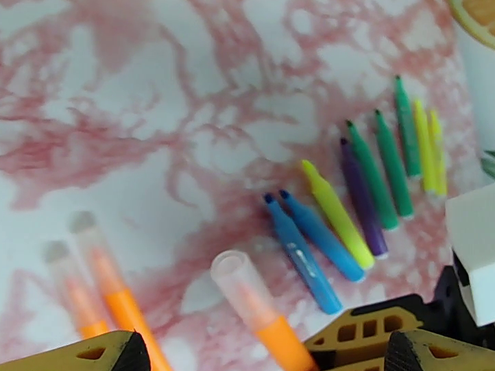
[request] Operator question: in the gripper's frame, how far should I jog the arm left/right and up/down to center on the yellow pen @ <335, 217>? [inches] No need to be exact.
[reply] The alignment correction needed for the yellow pen @ <335, 217> in the gripper's frame is 3 inches to the right and 6 inches down.
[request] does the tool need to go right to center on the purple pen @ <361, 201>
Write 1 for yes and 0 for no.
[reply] 1
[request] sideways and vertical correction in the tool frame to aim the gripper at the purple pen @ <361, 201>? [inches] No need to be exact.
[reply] It's 4 inches to the right and 7 inches down in the gripper's frame.
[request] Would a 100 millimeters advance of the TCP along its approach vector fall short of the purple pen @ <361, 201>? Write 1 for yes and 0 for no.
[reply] 1
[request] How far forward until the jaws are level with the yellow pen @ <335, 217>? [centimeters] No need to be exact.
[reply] About 23 centimeters along the axis.
